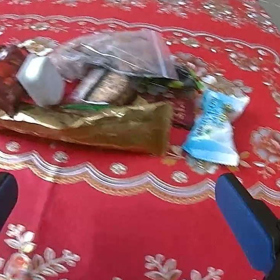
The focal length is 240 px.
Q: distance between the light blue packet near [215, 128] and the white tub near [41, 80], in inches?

6.1 in

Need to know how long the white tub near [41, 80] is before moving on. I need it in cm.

5.2 cm

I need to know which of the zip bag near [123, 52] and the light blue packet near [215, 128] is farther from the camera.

the zip bag

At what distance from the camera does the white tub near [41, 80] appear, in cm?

19.8 cm

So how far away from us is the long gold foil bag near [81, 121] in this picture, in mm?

181 mm

